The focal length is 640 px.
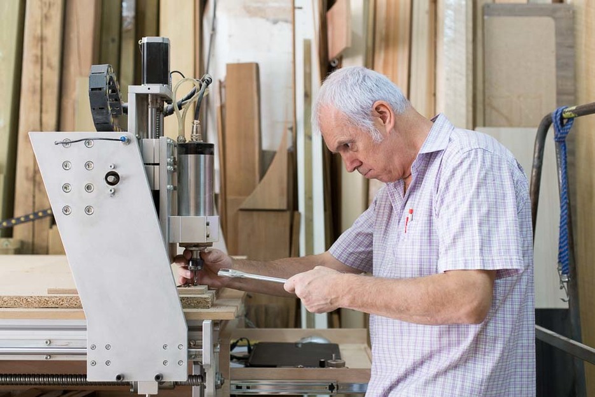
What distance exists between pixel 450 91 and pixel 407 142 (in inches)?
50.8

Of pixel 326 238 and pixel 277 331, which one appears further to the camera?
pixel 326 238

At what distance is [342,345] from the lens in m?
2.54

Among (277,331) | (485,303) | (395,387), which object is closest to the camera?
(485,303)

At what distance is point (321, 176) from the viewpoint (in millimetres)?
3293

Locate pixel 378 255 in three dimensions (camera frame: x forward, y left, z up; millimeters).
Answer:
(1791, -229, -159)

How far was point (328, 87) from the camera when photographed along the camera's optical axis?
1622 mm

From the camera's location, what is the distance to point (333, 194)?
3.69 meters

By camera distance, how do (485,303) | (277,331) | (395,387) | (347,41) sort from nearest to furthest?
1. (485,303)
2. (395,387)
3. (277,331)
4. (347,41)

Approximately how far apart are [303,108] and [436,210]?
1989mm

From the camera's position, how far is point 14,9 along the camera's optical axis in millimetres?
3217

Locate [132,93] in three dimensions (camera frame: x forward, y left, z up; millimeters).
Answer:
(1517, 394, 250)

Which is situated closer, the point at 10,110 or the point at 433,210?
the point at 433,210

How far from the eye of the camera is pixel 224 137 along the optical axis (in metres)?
3.55

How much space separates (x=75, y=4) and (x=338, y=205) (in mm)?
1763

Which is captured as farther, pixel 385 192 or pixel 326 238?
pixel 326 238

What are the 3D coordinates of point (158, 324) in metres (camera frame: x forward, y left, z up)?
(1.46, 0.32, -0.29)

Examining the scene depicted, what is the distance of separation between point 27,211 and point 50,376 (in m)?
1.71

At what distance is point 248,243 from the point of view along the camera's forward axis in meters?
3.37

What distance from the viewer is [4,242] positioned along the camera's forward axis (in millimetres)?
3127

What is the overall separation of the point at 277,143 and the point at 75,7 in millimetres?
1260

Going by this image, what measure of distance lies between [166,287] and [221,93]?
2.28 metres

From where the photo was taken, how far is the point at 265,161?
3557 millimetres
